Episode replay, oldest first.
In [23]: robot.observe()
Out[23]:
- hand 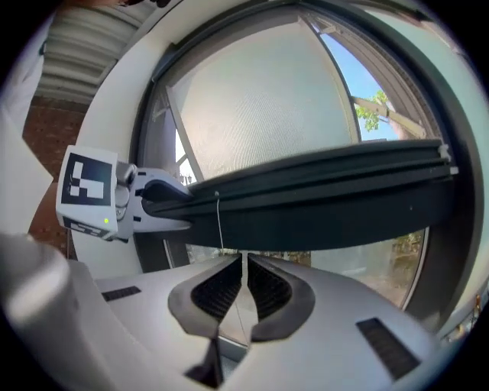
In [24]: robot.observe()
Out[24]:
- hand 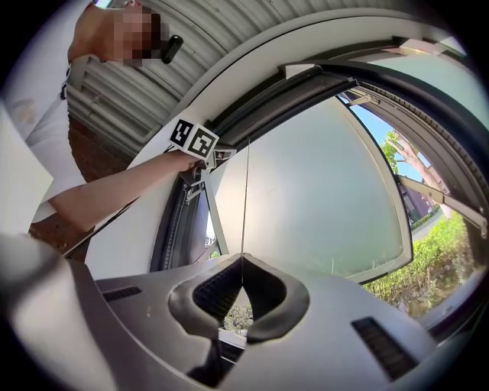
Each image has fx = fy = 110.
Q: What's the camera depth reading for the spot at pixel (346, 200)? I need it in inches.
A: Around 12.9 in.
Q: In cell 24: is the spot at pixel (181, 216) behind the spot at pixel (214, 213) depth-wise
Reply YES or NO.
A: NO.
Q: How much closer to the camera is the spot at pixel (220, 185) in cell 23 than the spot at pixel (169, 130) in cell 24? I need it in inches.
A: 18.6 in.
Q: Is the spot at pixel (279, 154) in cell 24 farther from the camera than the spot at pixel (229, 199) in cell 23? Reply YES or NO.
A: YES.
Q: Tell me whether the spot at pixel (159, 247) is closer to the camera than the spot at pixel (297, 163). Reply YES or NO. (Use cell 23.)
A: NO.
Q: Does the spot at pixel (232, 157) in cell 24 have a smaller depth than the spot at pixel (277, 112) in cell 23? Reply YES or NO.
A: NO.
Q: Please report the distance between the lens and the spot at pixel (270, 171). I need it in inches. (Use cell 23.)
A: Around 5.7 in.
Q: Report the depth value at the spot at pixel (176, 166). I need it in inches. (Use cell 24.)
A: Around 9.8 in.
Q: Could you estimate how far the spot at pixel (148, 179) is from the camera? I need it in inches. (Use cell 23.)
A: Around 5.8 in.
